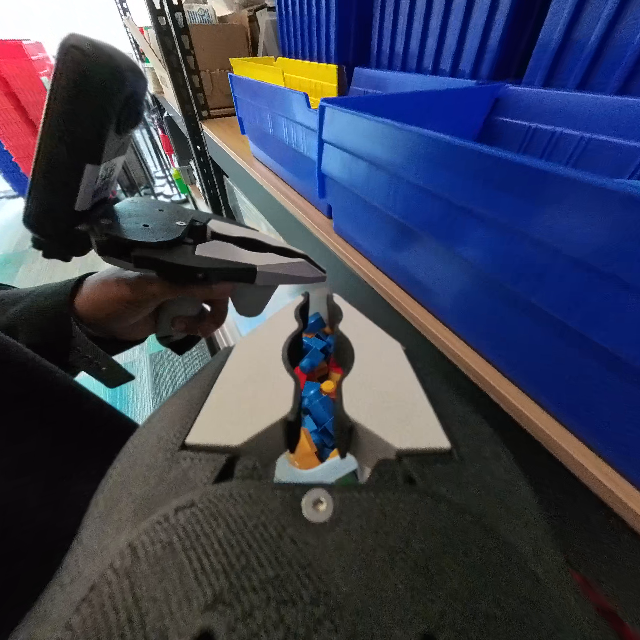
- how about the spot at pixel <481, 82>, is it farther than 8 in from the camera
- Yes.
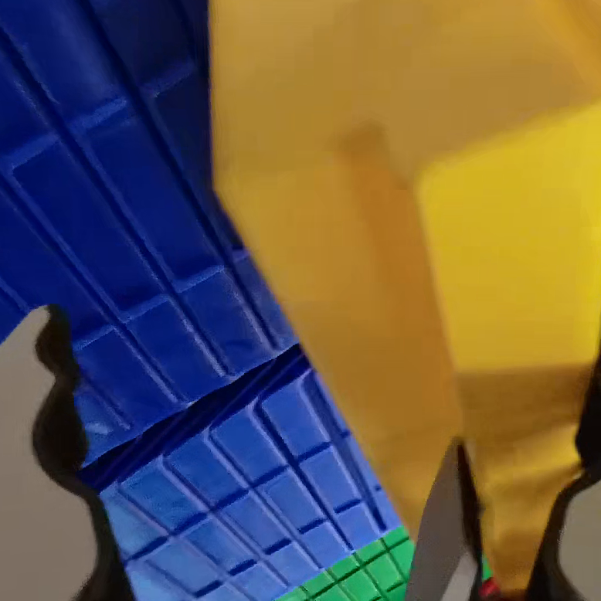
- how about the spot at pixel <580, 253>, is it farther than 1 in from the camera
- Yes.
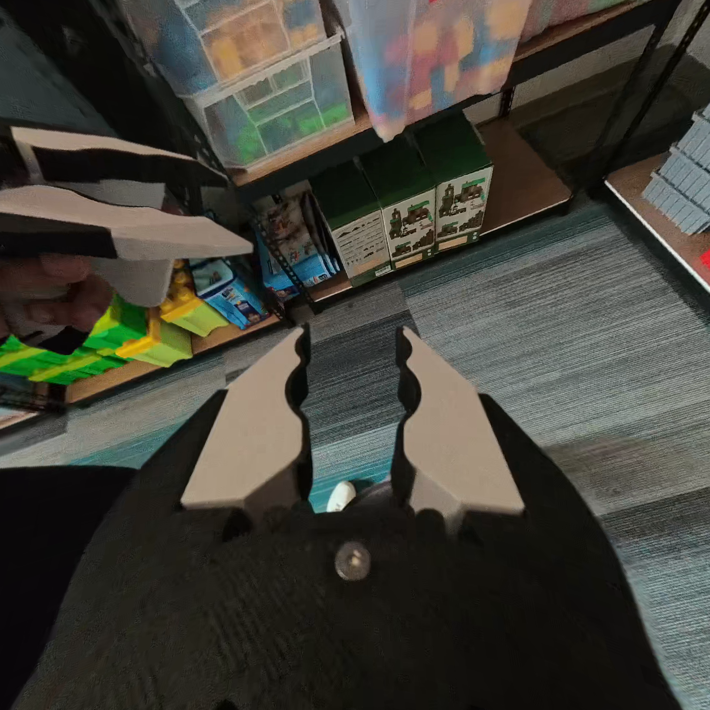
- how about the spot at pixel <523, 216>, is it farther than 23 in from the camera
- Yes.
